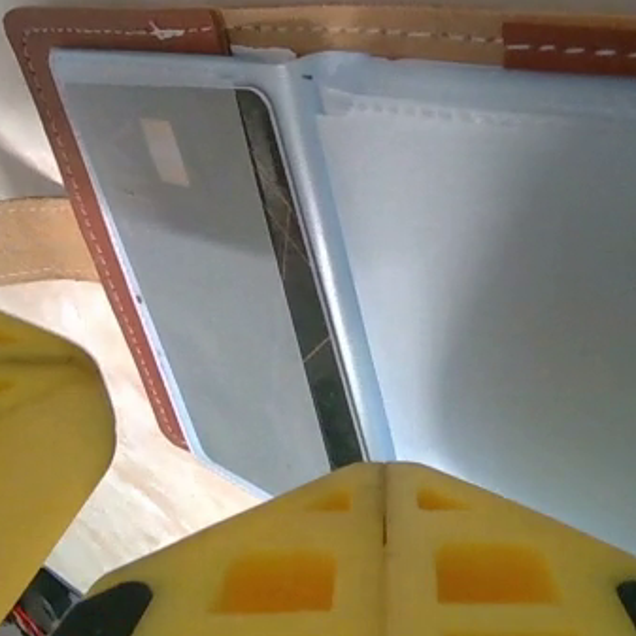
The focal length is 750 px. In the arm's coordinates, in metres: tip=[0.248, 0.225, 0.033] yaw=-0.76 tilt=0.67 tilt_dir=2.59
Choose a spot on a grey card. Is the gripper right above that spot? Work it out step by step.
Grey card: at (185, 268)
Going straight down, the gripper lands at: (457, 421)
Error right in the image ≈ -0.055 m
Error up in the image ≈ 0.003 m
Image right, in the arm's axes = (cos(yaw), sin(yaw)) = (cos(-0.76), sin(-0.76)) = (0.725, -0.689)
Image up, in the arm's axes = (-sin(yaw), cos(yaw)) = (0.689, 0.725)
Move = error right × image right + error up × image up = -0.055 × (0.725, -0.689) + 0.003 × (0.689, 0.725) = (-0.038, 0.040) m
Goal = tip + move = (0.248, 0.225) + (-0.038, 0.040) = (0.210, 0.265) m
Distance to move = √((-0.038)² + 0.040²) = 0.055 m
Lined up (within 0.02 m)? 0.055 ≥ 0.02, so no
